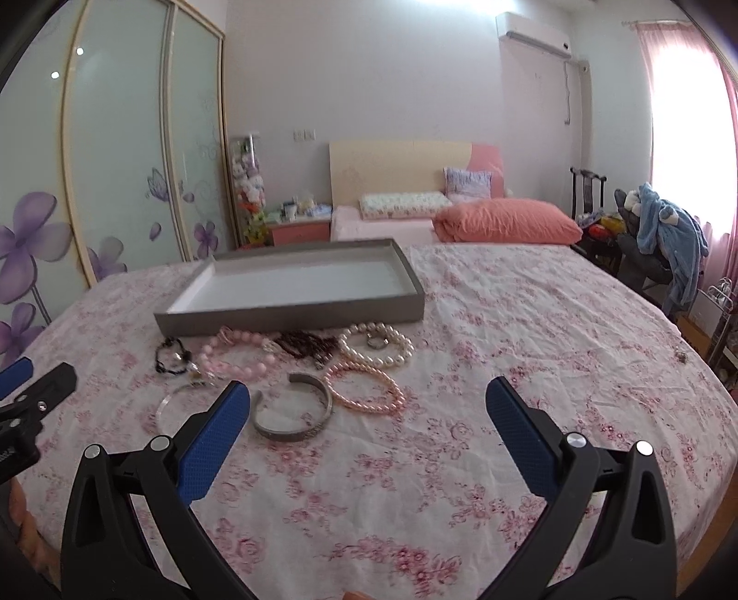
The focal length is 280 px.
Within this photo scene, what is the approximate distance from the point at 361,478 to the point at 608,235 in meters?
2.411

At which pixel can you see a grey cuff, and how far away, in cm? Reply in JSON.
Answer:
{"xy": [295, 413], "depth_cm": 20.6}

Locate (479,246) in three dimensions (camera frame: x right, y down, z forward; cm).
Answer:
(22.5, -10.8, 54.0)

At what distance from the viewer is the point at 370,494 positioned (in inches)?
5.76

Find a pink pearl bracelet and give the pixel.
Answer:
[367,393]

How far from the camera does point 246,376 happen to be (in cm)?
23.4

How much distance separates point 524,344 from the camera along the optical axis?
26.4 centimetres

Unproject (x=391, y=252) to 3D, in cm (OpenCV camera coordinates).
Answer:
(3.8, -7.8, 47.0)

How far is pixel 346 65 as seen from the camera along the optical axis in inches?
67.84

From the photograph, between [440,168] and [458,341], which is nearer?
[458,341]

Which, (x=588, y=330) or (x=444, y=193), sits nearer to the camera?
(x=588, y=330)

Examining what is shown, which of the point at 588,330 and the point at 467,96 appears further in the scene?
the point at 467,96

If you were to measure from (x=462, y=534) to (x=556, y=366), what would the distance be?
0.610 feet

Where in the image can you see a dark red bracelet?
(307, 345)

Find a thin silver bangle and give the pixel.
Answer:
(173, 402)

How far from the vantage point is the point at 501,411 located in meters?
0.089

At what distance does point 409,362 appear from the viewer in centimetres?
25.7

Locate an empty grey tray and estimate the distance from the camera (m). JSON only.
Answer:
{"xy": [295, 319], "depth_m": 0.294}

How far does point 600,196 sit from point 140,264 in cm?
348.2

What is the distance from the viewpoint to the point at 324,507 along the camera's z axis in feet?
0.452

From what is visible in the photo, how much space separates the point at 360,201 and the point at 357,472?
2.094m

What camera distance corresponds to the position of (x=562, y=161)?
2.164m

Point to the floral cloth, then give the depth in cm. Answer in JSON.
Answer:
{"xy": [531, 333], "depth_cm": 27.9}
